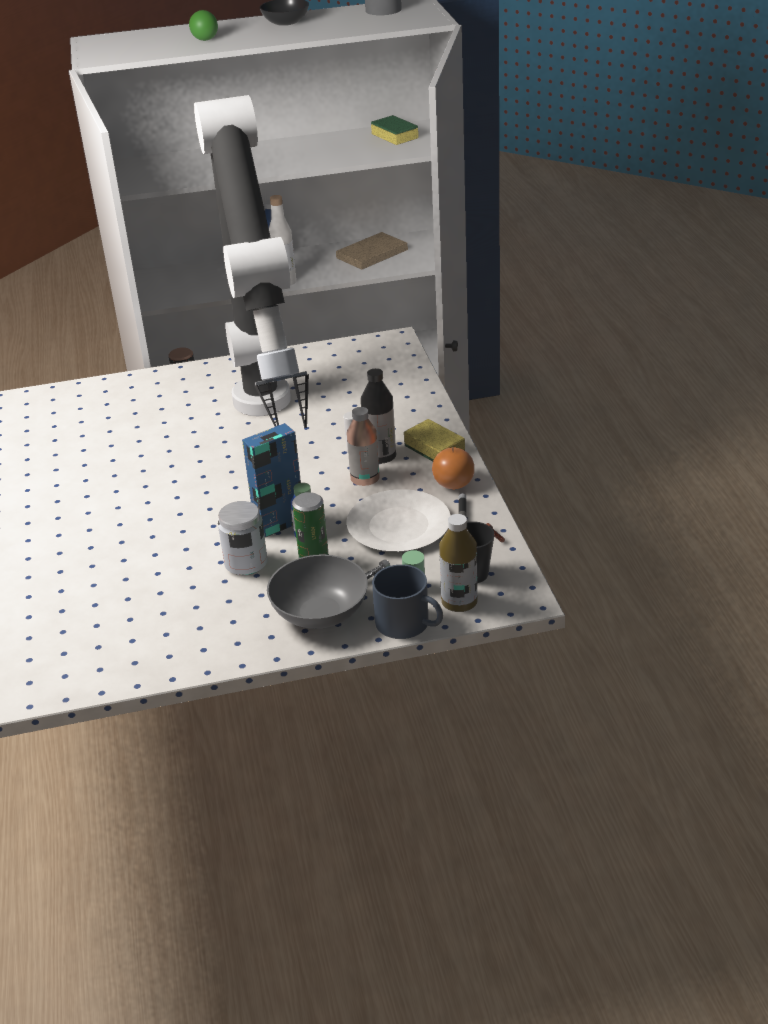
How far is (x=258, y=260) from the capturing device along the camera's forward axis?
2281 millimetres

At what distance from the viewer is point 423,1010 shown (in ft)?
7.87

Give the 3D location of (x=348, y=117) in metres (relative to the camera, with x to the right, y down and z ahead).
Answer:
(-0.092, -1.022, 3.416)

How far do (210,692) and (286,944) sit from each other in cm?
70.0

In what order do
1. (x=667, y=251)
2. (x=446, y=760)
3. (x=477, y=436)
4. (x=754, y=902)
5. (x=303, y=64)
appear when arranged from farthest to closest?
(x=667, y=251) → (x=477, y=436) → (x=303, y=64) → (x=446, y=760) → (x=754, y=902)

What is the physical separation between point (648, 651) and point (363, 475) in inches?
39.85

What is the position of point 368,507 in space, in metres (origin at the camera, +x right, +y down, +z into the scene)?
(-0.029, -0.008, 2.427)

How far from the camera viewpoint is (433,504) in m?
2.42

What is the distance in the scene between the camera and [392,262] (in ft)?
11.44

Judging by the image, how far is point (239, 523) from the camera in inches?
88.03

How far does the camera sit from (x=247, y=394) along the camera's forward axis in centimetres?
273.4

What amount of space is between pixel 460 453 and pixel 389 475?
159mm

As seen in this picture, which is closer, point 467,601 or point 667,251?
point 467,601

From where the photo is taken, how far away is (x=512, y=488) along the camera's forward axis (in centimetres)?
371.0

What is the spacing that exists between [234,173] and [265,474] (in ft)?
1.78

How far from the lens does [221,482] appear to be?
2539 mm

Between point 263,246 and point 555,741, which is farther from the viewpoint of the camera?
point 555,741
